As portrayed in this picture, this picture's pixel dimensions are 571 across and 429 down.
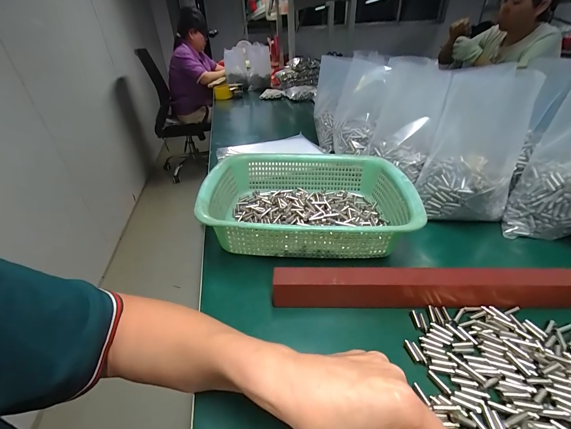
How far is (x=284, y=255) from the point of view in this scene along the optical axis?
1.199ft

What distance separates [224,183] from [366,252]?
25.2 centimetres

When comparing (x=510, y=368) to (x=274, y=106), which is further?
(x=274, y=106)

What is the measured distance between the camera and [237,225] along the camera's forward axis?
319 mm

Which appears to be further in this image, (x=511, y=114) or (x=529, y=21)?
(x=529, y=21)

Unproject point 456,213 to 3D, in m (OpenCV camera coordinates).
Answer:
(0.268, -0.002, 0.426)

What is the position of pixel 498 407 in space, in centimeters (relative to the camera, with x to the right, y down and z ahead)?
(17.0, 15.4, 21.7)

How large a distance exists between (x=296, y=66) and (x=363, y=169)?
3.503 ft

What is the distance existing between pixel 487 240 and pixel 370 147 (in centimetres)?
25.1

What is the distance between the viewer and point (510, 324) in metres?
0.279

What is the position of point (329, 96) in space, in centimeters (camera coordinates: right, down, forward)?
(11.2, -29.9, 69.1)

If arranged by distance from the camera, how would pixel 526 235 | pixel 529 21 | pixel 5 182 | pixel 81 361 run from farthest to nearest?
pixel 5 182 → pixel 529 21 → pixel 526 235 → pixel 81 361

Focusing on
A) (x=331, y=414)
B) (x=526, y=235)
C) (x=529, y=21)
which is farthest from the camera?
(x=529, y=21)

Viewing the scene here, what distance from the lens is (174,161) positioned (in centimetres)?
248.8

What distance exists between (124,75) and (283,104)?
136.7 centimetres

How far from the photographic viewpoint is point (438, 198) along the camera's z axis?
0.426 meters

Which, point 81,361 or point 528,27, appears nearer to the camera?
point 81,361

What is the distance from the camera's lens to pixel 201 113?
211.0 cm

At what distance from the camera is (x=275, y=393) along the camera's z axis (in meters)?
0.177

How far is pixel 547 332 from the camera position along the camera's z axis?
0.898 ft

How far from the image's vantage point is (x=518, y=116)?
1.259 ft

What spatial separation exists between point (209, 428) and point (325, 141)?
645mm

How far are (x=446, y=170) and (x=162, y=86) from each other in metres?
1.940
